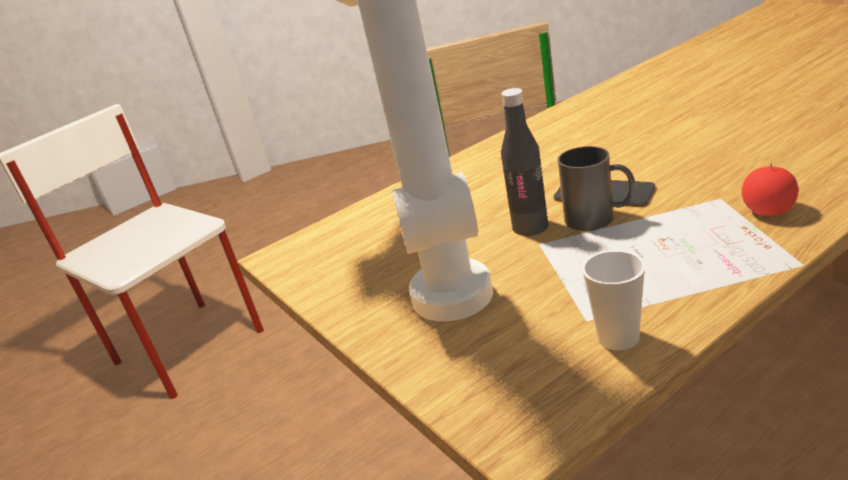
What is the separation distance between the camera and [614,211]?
1.126 metres

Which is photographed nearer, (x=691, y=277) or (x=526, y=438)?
(x=526, y=438)

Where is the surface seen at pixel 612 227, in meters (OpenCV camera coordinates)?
(0.295, -0.020, 1.085)

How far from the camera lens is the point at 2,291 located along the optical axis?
3257 mm

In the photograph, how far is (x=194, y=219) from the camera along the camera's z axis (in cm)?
239.1

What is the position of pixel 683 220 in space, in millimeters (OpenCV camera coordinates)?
(397, -30, 1062)

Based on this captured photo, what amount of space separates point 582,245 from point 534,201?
0.101 metres

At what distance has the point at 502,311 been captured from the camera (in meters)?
0.955

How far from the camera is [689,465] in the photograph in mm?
1688

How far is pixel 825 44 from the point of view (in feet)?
5.173

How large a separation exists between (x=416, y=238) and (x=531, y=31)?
1514mm

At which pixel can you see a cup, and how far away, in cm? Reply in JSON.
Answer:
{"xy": [616, 298], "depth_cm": 79.4}

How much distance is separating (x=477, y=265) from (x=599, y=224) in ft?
0.730

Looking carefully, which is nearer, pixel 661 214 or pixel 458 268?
pixel 458 268

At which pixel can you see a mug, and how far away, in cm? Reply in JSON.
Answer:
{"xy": [590, 187], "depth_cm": 105.2}

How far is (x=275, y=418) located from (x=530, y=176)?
54.72 inches

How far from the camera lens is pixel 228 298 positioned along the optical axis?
2.797 m

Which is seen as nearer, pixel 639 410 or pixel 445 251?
pixel 639 410

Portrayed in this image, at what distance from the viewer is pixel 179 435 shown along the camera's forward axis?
2.146 meters
